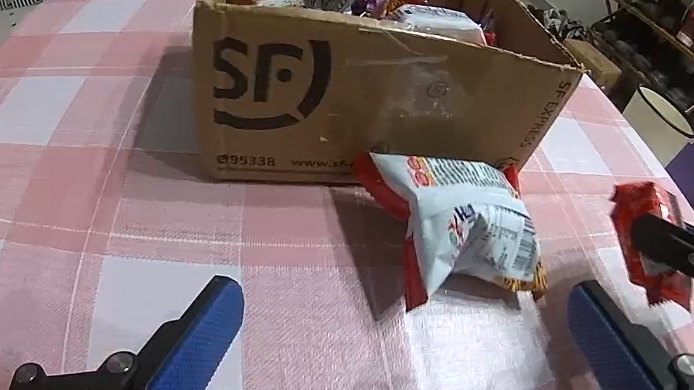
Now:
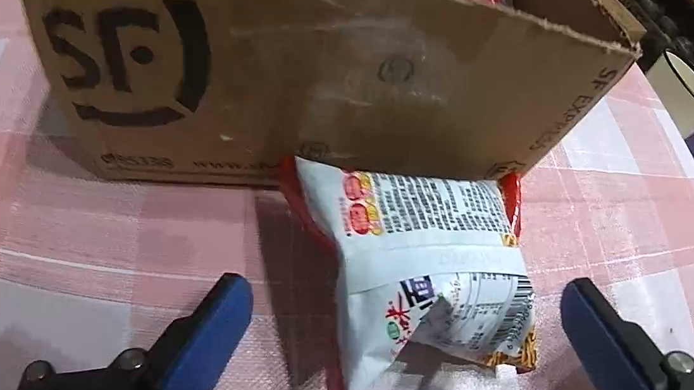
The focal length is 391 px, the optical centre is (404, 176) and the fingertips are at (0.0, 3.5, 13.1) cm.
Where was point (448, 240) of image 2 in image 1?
[478, 189]
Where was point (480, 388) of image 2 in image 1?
[509, 312]
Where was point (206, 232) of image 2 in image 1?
[299, 215]
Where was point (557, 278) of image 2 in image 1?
[552, 245]
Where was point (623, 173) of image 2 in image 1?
[597, 174]
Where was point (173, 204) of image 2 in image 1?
[269, 197]
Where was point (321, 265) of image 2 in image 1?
[385, 232]
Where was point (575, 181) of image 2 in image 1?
[558, 179]
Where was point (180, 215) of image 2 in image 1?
[276, 204]
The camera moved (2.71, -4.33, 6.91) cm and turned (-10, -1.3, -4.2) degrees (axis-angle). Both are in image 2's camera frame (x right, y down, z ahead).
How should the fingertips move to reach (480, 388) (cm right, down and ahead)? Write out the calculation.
Match in image 1: (509, 312)
Lens distortion: too large to triangulate
Depth by eye: about 14.5 cm
Right of the camera: about 3.2 cm
Down from the camera: about 8.9 cm
Offset = (right, down, depth) - fingertips = (3.2, 8.9, 14.5) - (0.0, 3.5, 13.1) = (3.2, 5.4, 1.4) cm
Between the fingers? no
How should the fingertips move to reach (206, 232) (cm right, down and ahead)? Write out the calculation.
Match in image 1: (299, 215)
Lens distortion: too large to triangulate
Depth by eye: about 14.6 cm
Right of the camera: about -8.2 cm
Down from the camera: about 2.3 cm
Offset = (right, down, depth) - fingertips = (-8.2, 2.3, 14.6) - (0.0, 3.5, 13.1) = (-8.2, -1.2, 1.5) cm
Between the fingers? no
